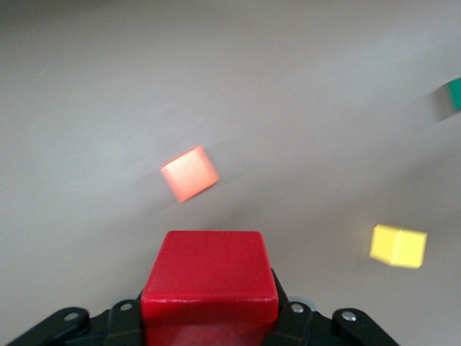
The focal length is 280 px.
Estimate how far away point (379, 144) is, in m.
0.450
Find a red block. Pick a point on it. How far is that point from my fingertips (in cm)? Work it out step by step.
Where the fingertips would meet: pixel (215, 281), depth ≈ 16.4 cm
Red block: pixel (210, 292), depth ≈ 10.0 cm
Ahead = object depth − fingertip depth = 10.0 − 16.4 = -6.4 cm
Right of the fingertips ≈ 0.2 cm
Down from the fingertips ≈ -2.1 cm
Total distance = √(ahead² + right² + down²) = √((-6.4)² + 0.2² + (-2.1)²) = 6.7 cm
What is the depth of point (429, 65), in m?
0.474
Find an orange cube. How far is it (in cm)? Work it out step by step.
Position in the image: (189, 173)
Opposite edges: (179, 156), (200, 192)
Size in pixels = √((200 − 179)² + (192 − 156)²) = 42 px
Real size ≈ 5.1 cm
Depth = focal length × real size ÷ size in pixels = 280 × 5.1 ÷ 42 = 34.0 cm
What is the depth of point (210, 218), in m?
0.390
